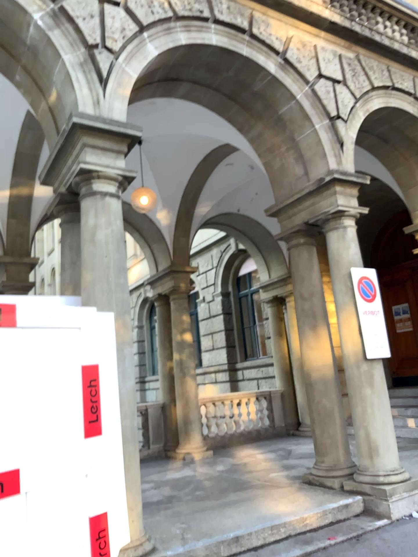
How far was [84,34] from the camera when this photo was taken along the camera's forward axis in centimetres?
414

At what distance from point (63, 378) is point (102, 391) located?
32 cm

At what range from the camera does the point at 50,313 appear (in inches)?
125

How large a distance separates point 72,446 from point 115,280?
1301 mm

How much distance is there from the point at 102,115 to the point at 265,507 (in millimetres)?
3996

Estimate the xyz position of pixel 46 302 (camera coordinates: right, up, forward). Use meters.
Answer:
(-1.10, -0.20, 3.18)

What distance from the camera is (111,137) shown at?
13.1ft

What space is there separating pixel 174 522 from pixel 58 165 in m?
3.51

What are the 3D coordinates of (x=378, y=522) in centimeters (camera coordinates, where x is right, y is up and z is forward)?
(164, -240, 450)

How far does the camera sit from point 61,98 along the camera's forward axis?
4.57m

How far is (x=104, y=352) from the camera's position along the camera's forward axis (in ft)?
11.3

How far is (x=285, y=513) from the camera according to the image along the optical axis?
442 cm

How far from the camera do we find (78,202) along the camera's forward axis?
3.95 m

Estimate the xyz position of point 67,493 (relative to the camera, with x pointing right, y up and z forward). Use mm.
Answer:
(-903, -1423, 3004)

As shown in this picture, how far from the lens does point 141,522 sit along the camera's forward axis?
4199 millimetres

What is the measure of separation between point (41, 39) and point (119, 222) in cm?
185

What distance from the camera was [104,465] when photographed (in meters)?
3.30
